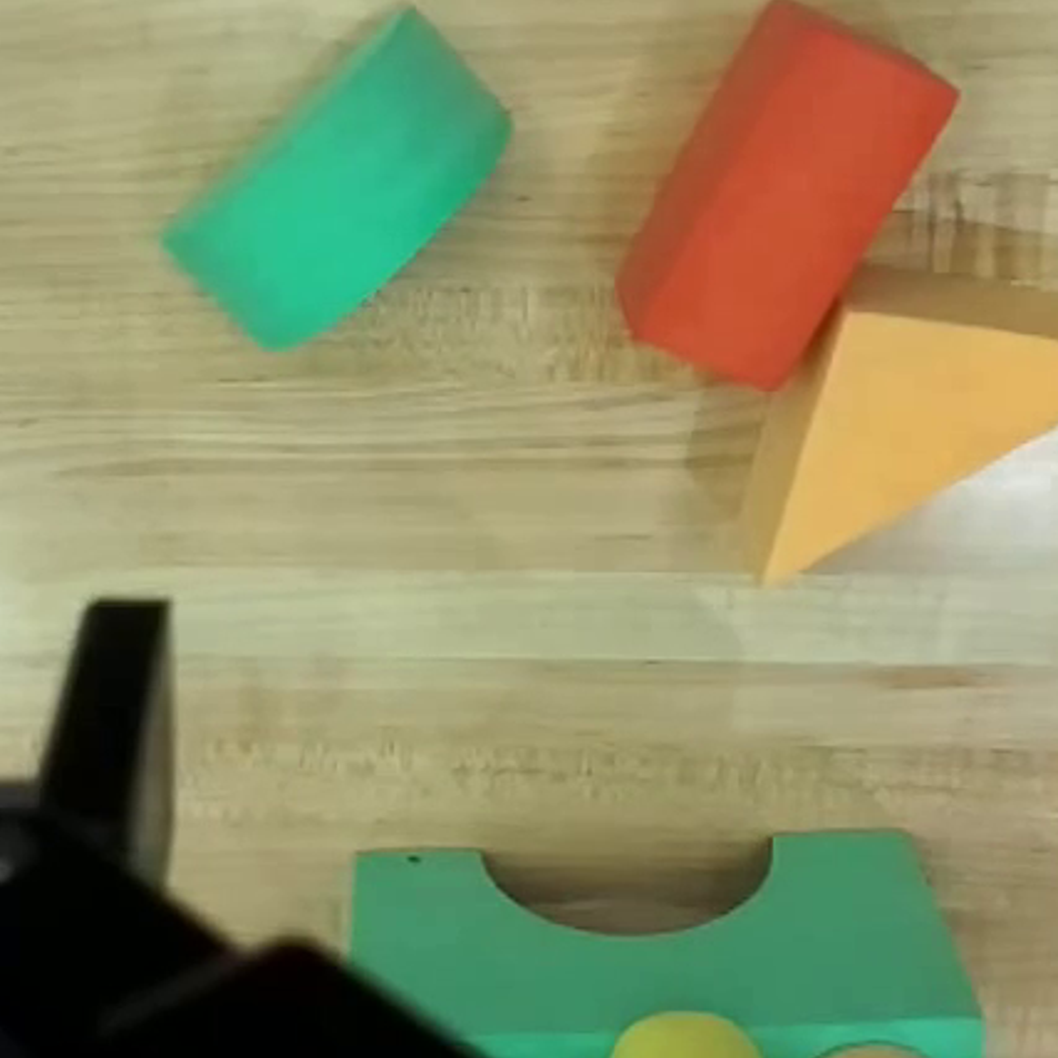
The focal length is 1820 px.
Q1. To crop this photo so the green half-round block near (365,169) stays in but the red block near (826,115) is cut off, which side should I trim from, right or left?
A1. right

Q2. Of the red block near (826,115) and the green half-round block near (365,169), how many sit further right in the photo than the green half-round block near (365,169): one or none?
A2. one

